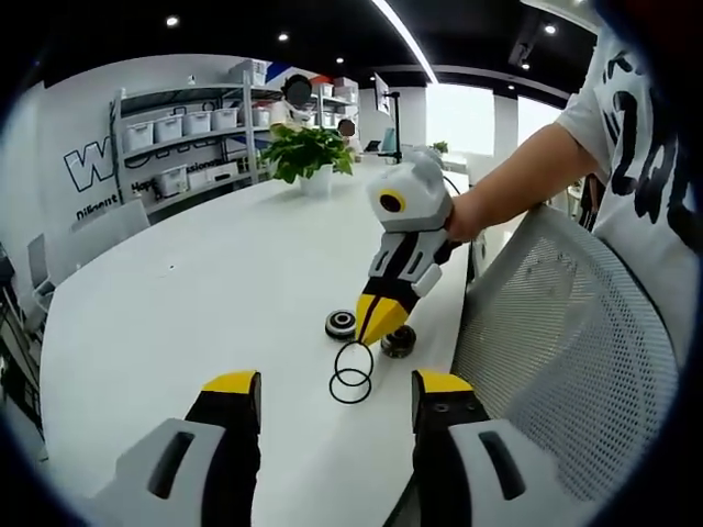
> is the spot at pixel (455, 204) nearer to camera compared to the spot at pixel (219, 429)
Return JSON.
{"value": false}
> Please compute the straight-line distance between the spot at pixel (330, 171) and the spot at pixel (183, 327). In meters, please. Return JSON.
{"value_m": 0.804}
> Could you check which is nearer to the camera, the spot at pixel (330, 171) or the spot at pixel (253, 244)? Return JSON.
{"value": "spot at pixel (253, 244)"}
